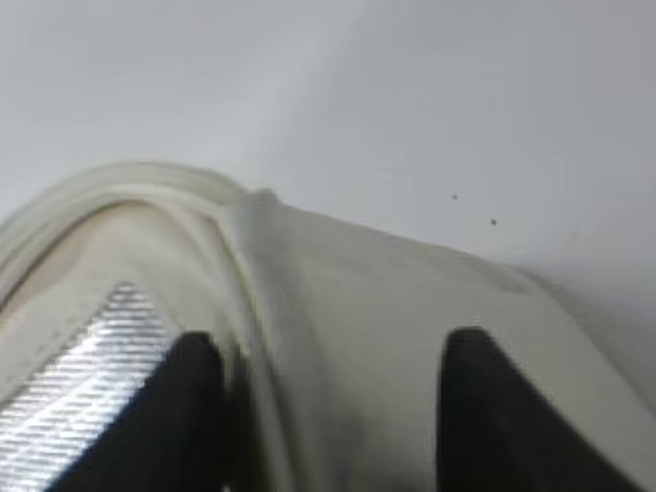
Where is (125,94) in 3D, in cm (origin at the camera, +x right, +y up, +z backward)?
(-7.3, 5.5, -34.8)

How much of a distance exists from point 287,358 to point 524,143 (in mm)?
159

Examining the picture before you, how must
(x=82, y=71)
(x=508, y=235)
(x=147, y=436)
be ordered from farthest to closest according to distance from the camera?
1. (x=82, y=71)
2. (x=508, y=235)
3. (x=147, y=436)

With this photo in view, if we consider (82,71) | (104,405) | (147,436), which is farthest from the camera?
(82,71)

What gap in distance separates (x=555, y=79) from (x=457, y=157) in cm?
3.4

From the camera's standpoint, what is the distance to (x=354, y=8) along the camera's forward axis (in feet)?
0.96

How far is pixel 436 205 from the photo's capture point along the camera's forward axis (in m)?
0.27

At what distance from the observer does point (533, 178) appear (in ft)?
0.84

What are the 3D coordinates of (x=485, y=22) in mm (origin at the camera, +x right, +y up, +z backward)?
(44, 63, -267)

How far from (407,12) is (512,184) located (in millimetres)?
64

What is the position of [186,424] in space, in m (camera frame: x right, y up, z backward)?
(-0.014, -0.018, -0.097)

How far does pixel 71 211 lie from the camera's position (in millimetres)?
140

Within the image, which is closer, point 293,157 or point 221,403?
point 221,403

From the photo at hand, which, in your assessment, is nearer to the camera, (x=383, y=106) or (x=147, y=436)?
(x=147, y=436)

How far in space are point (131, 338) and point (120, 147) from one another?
226 mm

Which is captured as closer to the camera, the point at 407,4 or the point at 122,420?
the point at 122,420

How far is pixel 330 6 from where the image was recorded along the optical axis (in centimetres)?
29.9

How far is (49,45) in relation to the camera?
376 mm

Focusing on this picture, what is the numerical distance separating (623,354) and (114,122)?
0.20 metres

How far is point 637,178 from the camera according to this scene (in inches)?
9.41

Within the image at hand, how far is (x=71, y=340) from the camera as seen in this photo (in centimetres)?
13.9

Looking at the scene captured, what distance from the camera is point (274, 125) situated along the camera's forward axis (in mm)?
308

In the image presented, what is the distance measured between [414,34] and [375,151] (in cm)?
3.6
